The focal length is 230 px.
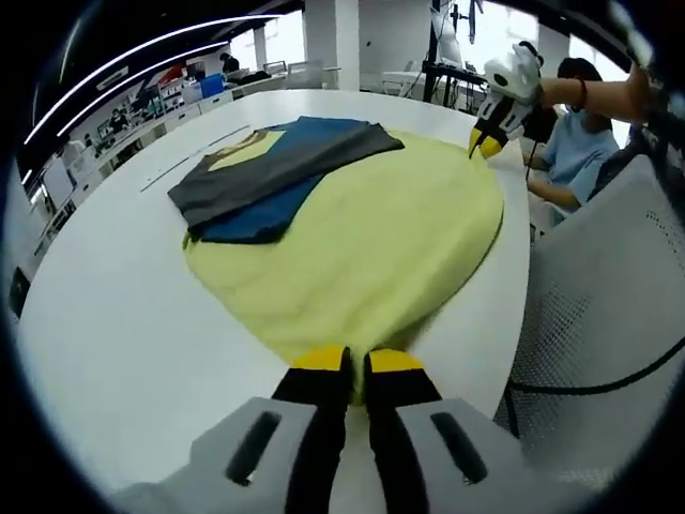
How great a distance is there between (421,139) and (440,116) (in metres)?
0.229

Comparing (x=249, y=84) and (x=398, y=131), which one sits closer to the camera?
(x=398, y=131)

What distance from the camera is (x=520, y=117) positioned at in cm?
21.2

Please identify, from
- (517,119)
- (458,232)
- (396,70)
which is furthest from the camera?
(396,70)

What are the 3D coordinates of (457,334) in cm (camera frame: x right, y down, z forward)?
(6.8, 5.4, 12.8)

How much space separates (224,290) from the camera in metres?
0.148

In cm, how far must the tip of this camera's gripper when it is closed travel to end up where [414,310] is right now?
4.6

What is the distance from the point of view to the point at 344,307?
0.140 metres

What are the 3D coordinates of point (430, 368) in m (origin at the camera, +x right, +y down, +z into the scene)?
(0.046, 0.069, 0.115)

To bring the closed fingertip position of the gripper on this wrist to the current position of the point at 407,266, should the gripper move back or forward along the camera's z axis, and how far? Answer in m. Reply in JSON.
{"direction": "forward", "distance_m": 0.036}

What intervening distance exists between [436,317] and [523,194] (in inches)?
9.49

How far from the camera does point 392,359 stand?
98 millimetres

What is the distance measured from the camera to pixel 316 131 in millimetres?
340

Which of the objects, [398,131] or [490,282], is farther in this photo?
[398,131]

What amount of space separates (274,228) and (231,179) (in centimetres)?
12.9

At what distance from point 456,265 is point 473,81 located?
786 millimetres

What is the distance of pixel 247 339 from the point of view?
12.5 cm

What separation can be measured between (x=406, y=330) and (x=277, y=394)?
90 mm

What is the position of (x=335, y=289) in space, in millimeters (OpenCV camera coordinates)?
(-11, 25, 150)

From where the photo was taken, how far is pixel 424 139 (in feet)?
1.064

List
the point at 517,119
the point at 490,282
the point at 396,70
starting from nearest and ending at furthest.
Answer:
the point at 490,282, the point at 517,119, the point at 396,70

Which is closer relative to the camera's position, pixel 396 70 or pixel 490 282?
pixel 490 282

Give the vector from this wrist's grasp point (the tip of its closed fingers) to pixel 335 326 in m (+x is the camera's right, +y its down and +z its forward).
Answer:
(-0.008, -0.005, 0.007)

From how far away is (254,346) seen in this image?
0.402 ft

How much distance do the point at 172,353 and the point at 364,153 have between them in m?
0.300

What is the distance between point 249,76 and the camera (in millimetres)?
1856

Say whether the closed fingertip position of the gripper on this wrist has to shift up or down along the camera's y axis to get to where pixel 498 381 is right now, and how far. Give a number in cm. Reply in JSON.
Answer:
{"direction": "down", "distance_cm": 3.3}
